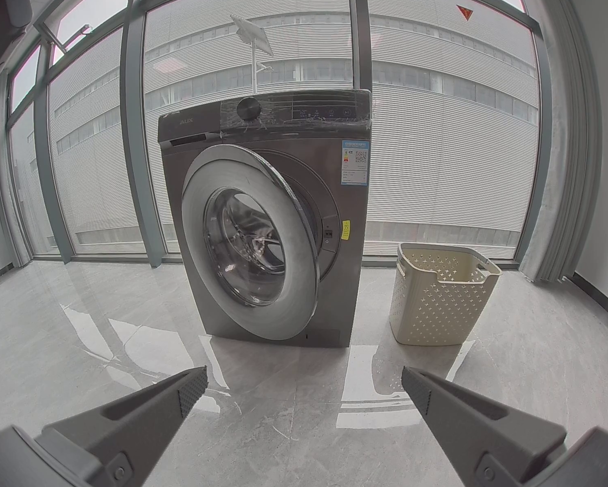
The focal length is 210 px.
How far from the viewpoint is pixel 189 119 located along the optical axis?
1.599 feet

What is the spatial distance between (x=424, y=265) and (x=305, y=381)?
2.236 feet

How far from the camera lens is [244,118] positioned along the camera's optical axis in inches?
18.77

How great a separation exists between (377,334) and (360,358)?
157 millimetres

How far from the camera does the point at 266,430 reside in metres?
0.459

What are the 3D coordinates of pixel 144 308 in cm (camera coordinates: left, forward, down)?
(88.6, 95.8, 34.6)

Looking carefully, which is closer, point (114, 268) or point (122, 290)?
point (122, 290)

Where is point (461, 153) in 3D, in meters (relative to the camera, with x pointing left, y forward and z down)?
(-0.971, 1.089, -0.576)

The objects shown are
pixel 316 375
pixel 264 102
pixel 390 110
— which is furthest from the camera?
pixel 390 110

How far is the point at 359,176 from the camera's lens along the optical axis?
51.8 cm

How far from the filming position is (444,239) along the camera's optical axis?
4.330 ft

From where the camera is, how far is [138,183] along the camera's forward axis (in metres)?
1.207

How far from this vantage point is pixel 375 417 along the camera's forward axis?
48.8 cm

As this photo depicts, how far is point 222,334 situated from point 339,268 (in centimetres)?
56.2

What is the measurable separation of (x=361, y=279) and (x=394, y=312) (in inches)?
17.19

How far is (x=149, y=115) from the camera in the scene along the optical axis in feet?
3.780

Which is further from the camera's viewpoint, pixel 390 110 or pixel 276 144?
pixel 390 110
